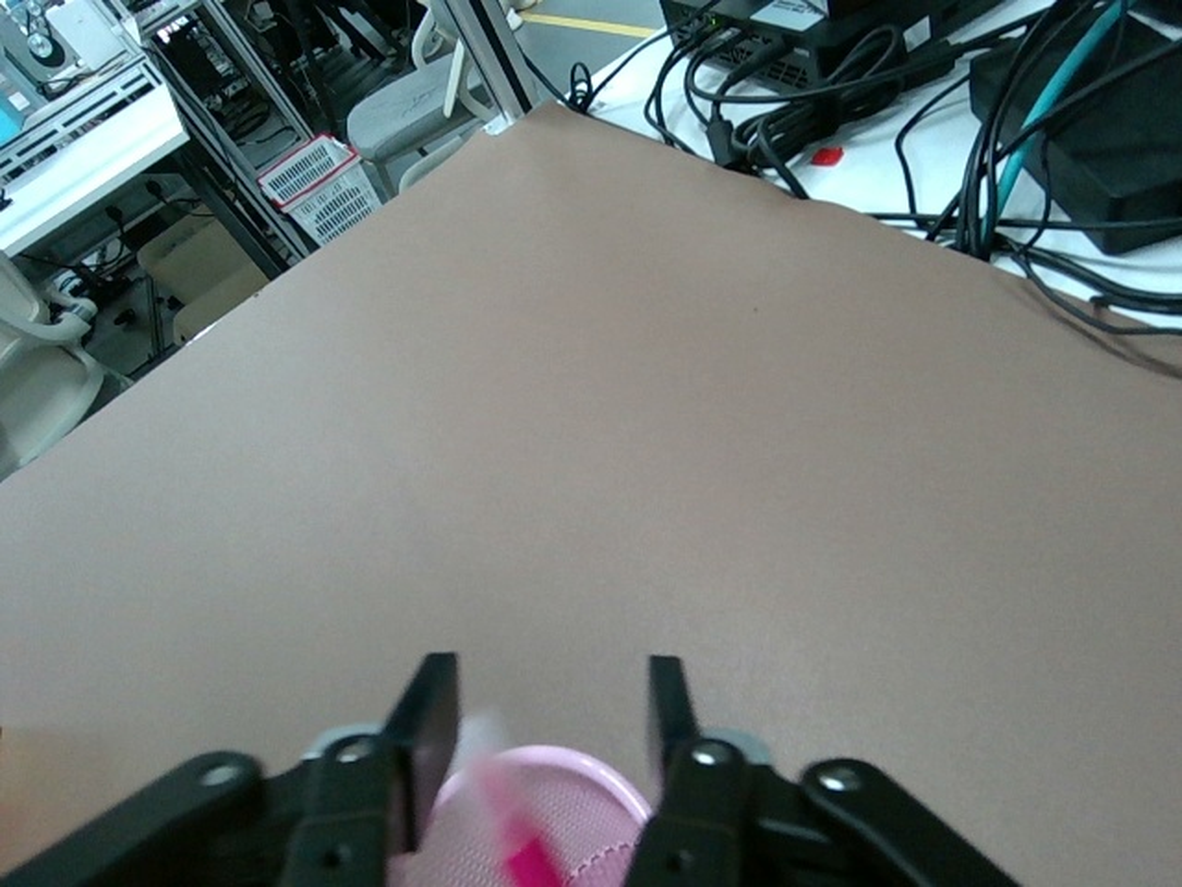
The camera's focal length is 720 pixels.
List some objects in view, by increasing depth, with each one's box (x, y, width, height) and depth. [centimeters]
1. pink marker: [471, 756, 94, 131], 19.7 cm
2. pink mesh cup: [390, 747, 260, 140], 20.8 cm

